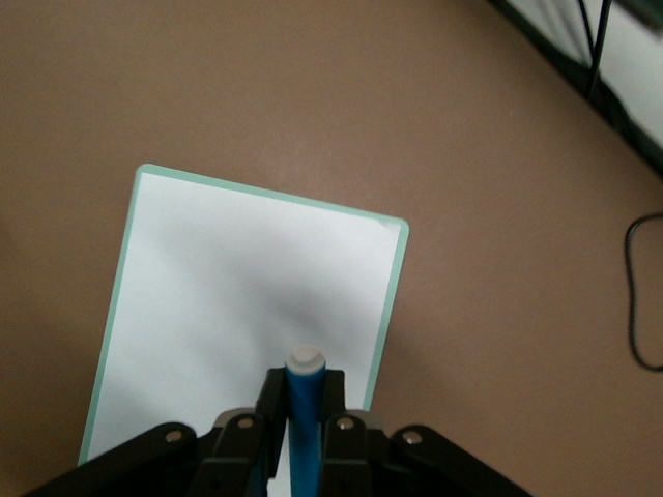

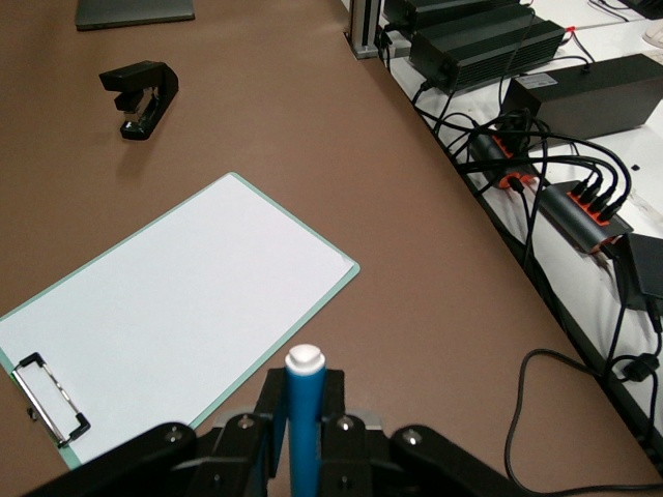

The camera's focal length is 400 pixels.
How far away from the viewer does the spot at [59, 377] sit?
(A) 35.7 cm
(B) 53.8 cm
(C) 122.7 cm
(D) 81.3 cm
(A) 35.7 cm
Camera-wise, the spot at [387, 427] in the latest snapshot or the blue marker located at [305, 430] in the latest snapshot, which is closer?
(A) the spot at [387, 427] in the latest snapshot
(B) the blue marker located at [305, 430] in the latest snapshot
(B) the blue marker located at [305, 430] in the latest snapshot
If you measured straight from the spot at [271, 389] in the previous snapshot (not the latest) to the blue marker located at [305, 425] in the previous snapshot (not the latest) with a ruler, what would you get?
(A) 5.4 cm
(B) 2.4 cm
(B) 2.4 cm
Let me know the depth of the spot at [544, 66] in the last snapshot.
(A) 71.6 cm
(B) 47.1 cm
(A) 71.6 cm
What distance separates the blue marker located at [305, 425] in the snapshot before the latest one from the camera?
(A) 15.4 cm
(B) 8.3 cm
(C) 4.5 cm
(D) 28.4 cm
(A) 15.4 cm
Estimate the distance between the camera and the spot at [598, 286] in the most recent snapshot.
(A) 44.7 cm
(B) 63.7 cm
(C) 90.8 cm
(A) 44.7 cm
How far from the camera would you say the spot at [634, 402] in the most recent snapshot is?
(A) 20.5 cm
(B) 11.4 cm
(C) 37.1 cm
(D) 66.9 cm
(C) 37.1 cm
